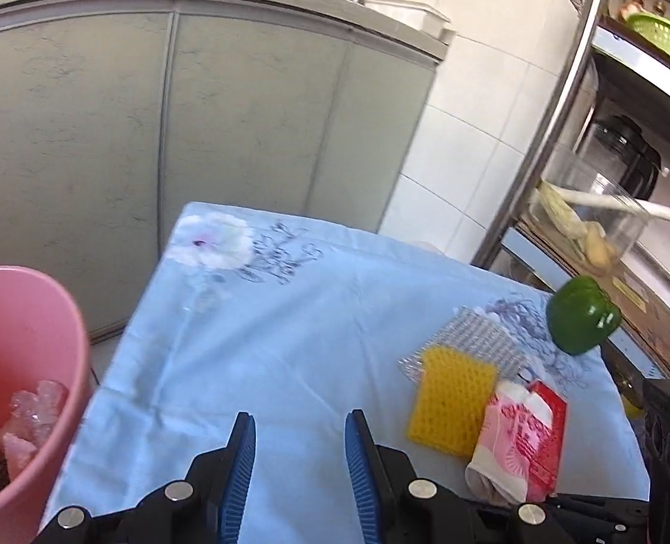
<question>Is the camera closer to the spot at pixel (303, 16) than to the spot at pixel (204, 229)? Answer in JSON.</question>
<answer>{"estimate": false}</answer>
<question>Is the camera closer to the spot at pixel (430, 195) than to the spot at pixel (85, 385)? Answer in JSON.</question>
<answer>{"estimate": false}</answer>
<question>Is the camera closer to the spot at pixel (48, 228) than to the spot at pixel (607, 397)? Answer in JSON.</question>
<answer>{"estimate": false}</answer>
<question>Now find how far the spot at pixel (85, 385) is from the spot at pixel (430, 195). (Unit: mm) Answer in JSON.</question>
<answer>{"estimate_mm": 1072}</answer>
<question>Quick one: depth of the spot at pixel (556, 331)? (Unit: mm) Answer in JSON.</question>
<answer>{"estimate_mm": 371}</answer>
